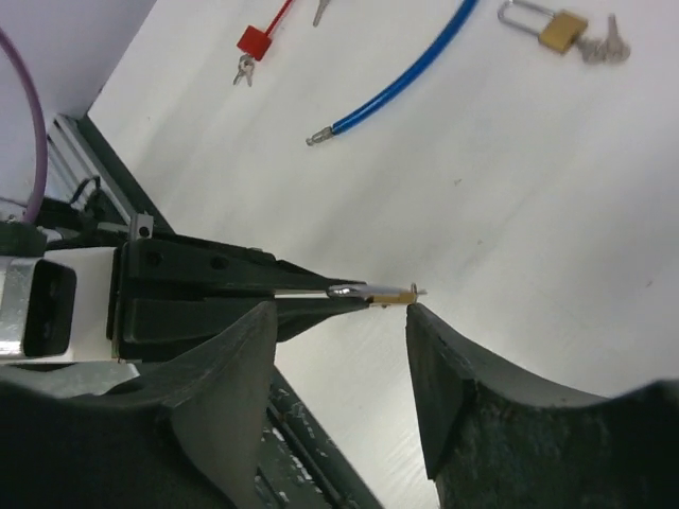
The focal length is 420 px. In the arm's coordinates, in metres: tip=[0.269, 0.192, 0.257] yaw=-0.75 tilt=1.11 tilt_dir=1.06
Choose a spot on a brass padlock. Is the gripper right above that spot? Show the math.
Brass padlock: at (567, 25)
Going straight down, the gripper lands at: (463, 325)
Offset right in the picture ≈ 0.104 m
Offset up in the picture ≈ 0.250 m
Picture right, in the arm's axes = (cos(yaw), sin(yaw)) = (cos(-0.75), sin(-0.75)) = (0.732, -0.682)
Picture up, in the arm's axes = (-sin(yaw), cos(yaw)) = (0.682, 0.732)
Move = offset right × picture right + offset up × picture up = 0.104 × (0.732, -0.682) + 0.250 × (0.682, 0.732) = (0.247, 0.112) m
Target = tip + move = (0.269, 0.192) + (0.247, 0.112) = (0.516, 0.304) m
Distance to move = √(0.247² + 0.112²) = 0.271 m
Lined up (within 0.02 m)? 0.271 ≥ 0.02, so no
